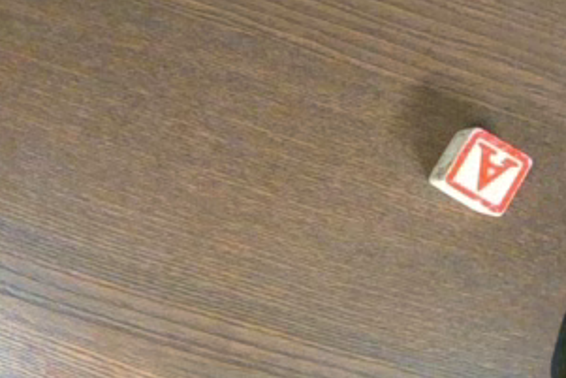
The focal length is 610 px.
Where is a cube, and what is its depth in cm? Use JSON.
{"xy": [480, 170], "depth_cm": 27.1}
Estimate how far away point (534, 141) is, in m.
0.300
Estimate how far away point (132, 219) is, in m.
0.309
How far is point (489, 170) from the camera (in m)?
0.271
